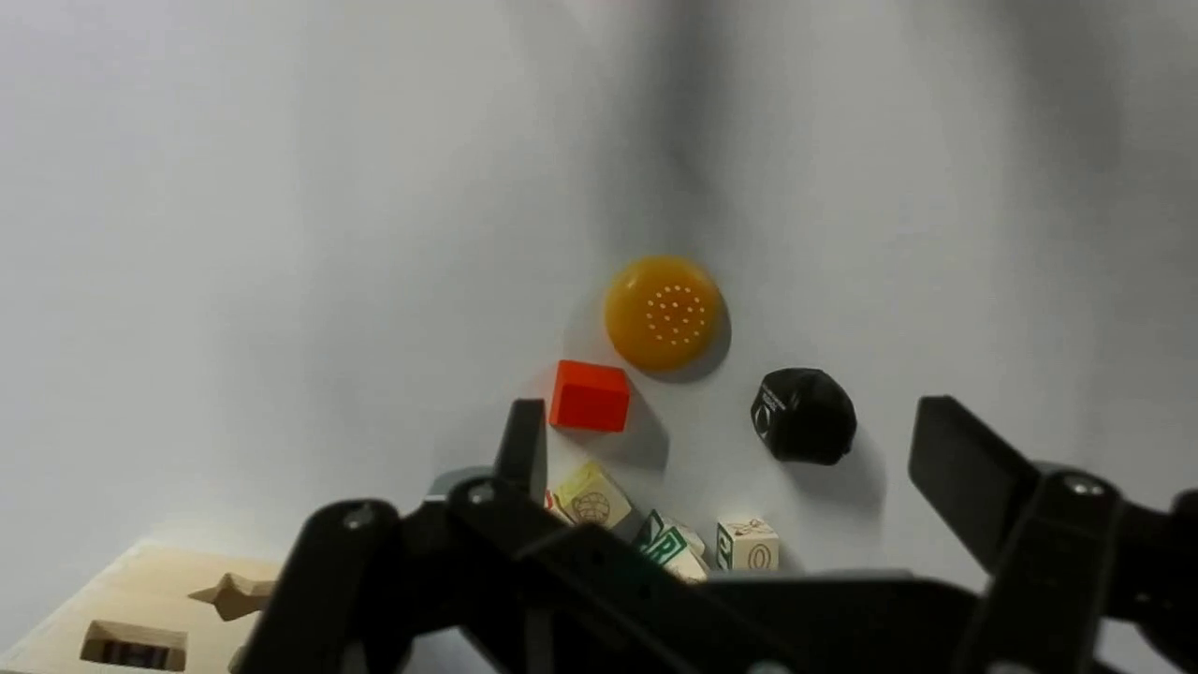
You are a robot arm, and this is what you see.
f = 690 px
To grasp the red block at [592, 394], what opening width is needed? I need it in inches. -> 1.6 in.
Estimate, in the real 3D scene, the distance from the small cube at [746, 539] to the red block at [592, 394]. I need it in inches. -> 5.4 in.
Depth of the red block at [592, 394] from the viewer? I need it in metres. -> 0.380 m.
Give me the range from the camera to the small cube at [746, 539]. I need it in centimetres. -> 41.9 cm.
